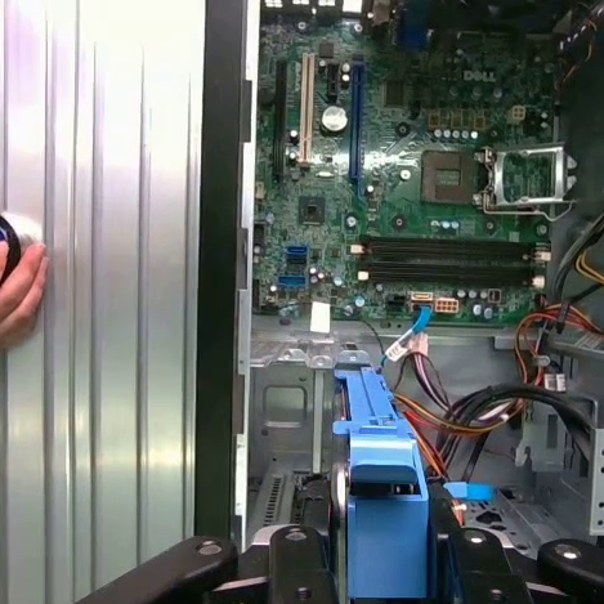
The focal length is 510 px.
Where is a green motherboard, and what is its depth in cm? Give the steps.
Pixel: (374, 128)
Opposite edges: (394, 319), (408, 50)
Apparent size = sqrt((408 - 394)**2 + (319 - 50)**2) = 269 px
Real size ~ 21.7 cm
Depth = focal length * real size / apparent size = 510 * 21.7 / 269 = 41.1 cm
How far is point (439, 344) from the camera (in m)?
0.429
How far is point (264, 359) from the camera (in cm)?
28.3
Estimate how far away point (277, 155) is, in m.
0.403
